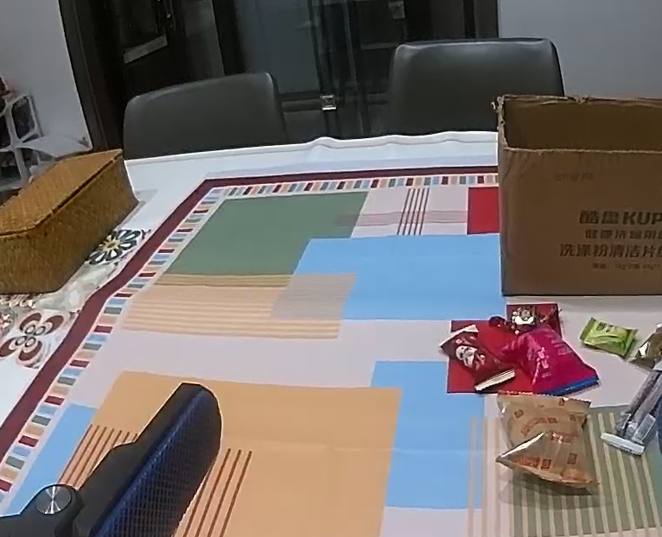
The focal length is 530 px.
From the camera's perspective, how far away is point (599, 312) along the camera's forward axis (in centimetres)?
43.0

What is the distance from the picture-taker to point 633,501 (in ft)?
0.909

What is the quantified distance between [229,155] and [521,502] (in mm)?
798

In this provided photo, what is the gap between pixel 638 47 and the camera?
1.278 m

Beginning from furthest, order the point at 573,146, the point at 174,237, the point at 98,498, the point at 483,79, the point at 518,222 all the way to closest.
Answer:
the point at 483,79 → the point at 174,237 → the point at 573,146 → the point at 518,222 → the point at 98,498

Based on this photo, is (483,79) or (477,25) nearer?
(483,79)

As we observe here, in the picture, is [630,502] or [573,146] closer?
[630,502]

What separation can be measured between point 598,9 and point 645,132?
107.7 cm

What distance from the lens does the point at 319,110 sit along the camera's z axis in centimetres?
181.4

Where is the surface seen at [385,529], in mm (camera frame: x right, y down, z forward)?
(28, 167, 310)

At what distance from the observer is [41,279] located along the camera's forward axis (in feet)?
2.084

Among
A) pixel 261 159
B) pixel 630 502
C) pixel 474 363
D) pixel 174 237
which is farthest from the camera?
pixel 261 159

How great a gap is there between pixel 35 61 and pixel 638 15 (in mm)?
2217

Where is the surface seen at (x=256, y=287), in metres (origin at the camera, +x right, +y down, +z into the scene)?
(-0.080, 0.021, 0.566)

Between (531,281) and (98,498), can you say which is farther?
(531,281)

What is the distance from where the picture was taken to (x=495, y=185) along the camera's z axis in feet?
2.216

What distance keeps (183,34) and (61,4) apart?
537mm

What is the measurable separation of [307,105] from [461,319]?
1.503 m

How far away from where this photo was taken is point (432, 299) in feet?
1.625

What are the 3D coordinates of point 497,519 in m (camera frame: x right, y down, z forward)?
(0.098, 0.160, 0.297)

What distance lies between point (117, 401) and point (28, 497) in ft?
0.419

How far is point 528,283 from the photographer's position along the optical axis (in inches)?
18.16

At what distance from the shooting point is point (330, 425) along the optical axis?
0.393 meters
